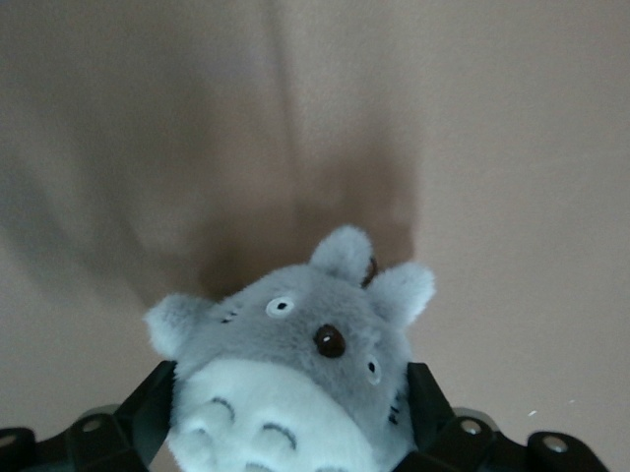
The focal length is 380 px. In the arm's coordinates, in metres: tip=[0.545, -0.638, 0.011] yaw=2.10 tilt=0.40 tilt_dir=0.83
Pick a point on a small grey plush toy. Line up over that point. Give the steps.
Small grey plush toy: at (291, 371)
Going straight down, the gripper lands at: (291, 357)
Gap right in the image ≈ -0.001 m
Gap up in the image ≈ 0.044 m, ignoring height (the point only appears below the landing spot because of the viewpoint)
Image right, in the arm's axes = (cos(yaw), sin(yaw)) = (cos(2.10), sin(2.10)) = (-0.505, 0.863)
Image up, in the arm's axes = (-sin(yaw), cos(yaw)) = (-0.863, -0.505)
Move = gap right × image right + gap up × image up = -0.001 × (-0.505, 0.863) + 0.044 × (-0.863, -0.505) = (-0.037, -0.023) m
New position = tip + move = (0.545, -0.638) + (-0.037, -0.023) = (0.508, -0.661) m
Distance to move = √((-0.037)² + (-0.023)²) = 0.044 m
Lined up before the move (within 0.02 m)? 0.044 ≥ 0.02, so no
